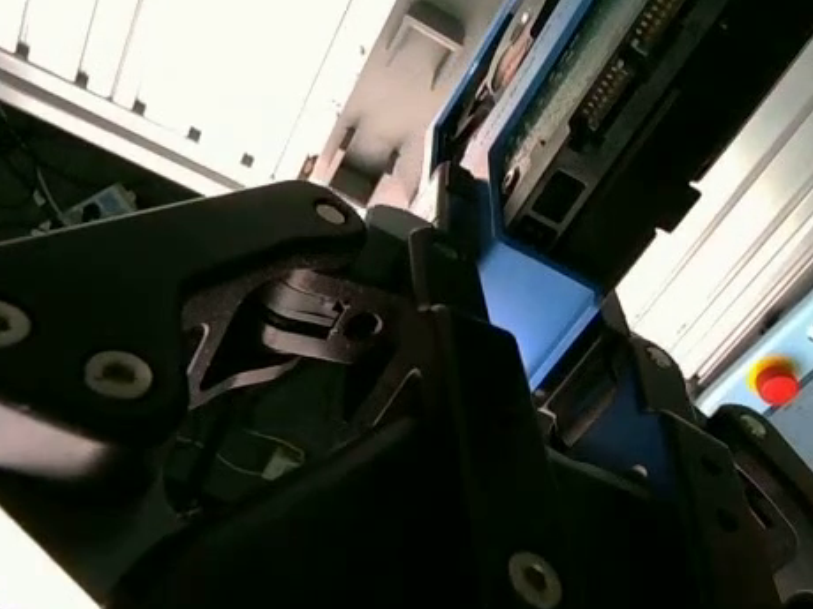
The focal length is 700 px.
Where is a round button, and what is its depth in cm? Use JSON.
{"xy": [775, 382], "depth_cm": 52.3}
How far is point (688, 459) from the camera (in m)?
0.097
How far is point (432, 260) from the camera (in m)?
0.113
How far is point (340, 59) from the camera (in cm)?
45.8
